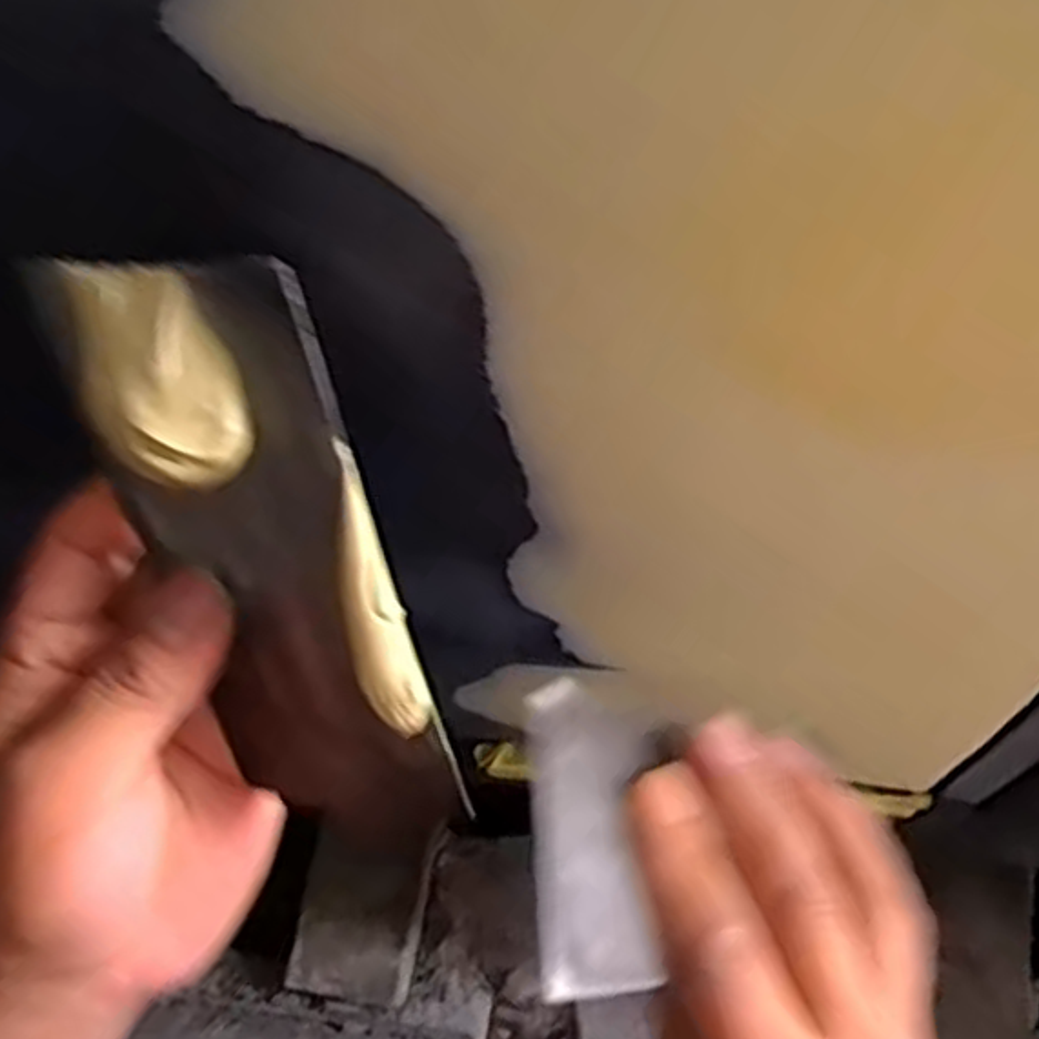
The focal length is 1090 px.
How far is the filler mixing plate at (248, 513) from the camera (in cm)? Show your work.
Opposite edges: (153, 263), (370, 840)
Actual size: about 13.6 cm
Size in pixels = sqrt((370 - 153)^2 + (840 - 263)^2) = 616 px
Depth = focal length * actual size / size in pixels = 1090 * 13.6 / 616 = 24.1 cm
